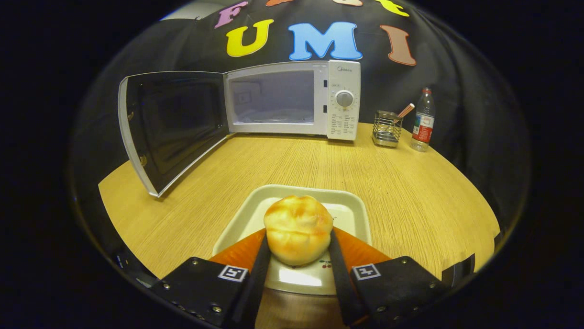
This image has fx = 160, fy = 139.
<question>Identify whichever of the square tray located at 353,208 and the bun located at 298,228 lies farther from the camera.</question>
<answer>The square tray is the farther one.</answer>
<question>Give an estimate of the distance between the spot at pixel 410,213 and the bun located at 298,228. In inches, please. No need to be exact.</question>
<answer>The distance is about 7 inches.</answer>
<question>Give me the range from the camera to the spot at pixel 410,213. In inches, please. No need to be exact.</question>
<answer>Roughly 7 inches from the viewpoint.</answer>
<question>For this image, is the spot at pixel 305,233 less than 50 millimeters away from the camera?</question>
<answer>no</answer>
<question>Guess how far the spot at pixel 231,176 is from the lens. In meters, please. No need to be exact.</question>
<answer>Estimated at 0.30 meters.</answer>
